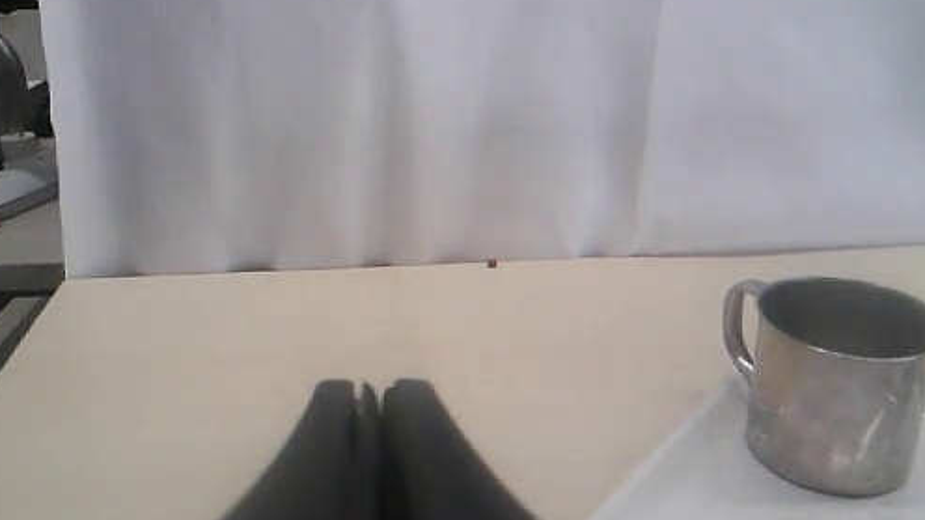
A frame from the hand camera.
Side to side, the width of the tray mug at (834, 390) is about 9.6 cm.
Between the table at (220, 342) and the tray mug at (834, 390), the lens is nearest to the tray mug.
From the table at (220, 342) to the tray mug at (834, 390) it is 35.7 cm.
